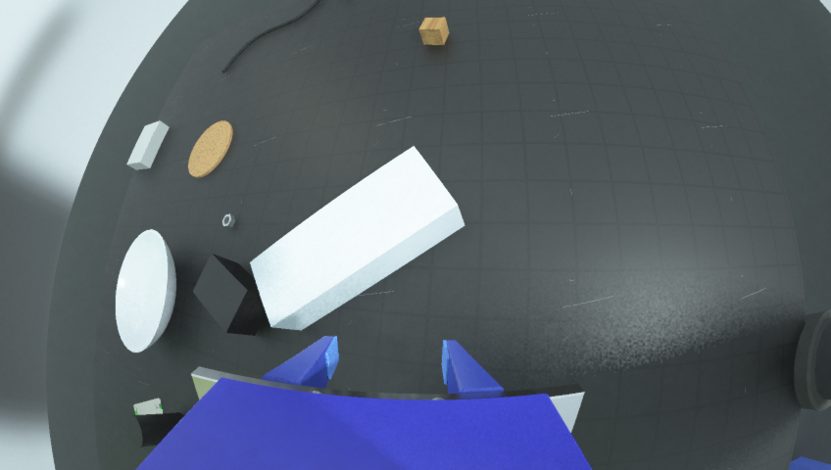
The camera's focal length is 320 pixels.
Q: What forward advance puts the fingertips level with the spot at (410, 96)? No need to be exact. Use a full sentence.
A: Along where the gripper points, the separation between its tips and the spot at (410, 96) is 183 mm.
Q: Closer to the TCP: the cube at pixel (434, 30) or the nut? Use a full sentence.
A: Considering the cube at pixel (434, 30) and the nut, the one nearest the gripper tips turns out to be the nut.
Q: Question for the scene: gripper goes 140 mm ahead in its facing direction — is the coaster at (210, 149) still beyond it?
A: Yep.
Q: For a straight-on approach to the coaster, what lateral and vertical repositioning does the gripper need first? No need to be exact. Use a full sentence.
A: The alignment correction needed for the coaster in the tool frame is 258 mm left and 126 mm up.
